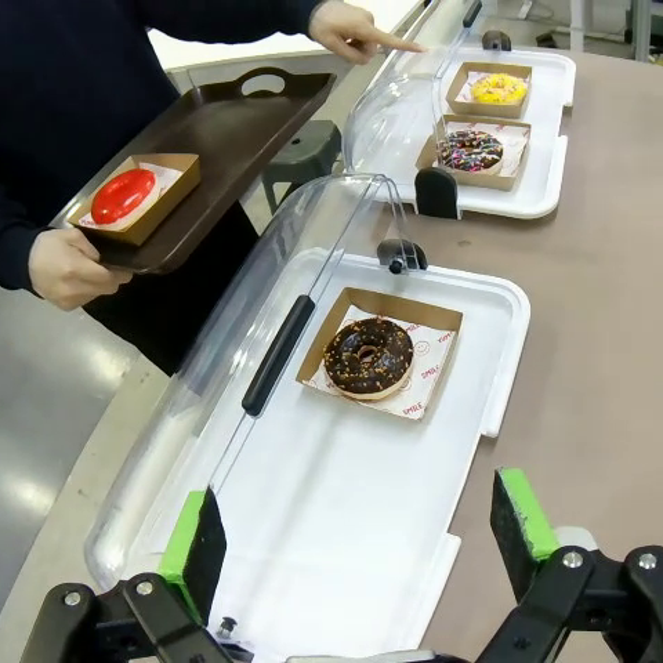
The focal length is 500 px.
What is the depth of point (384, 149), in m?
0.731
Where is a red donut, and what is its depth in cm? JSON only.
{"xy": [118, 199], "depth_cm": 50.8}
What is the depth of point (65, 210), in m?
0.554
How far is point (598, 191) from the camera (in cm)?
60.1
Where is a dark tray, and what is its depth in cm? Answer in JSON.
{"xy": [238, 130], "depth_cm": 59.7}
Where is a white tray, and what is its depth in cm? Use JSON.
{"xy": [339, 491], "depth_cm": 46.8}
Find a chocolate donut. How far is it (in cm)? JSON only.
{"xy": [366, 359], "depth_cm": 51.1}
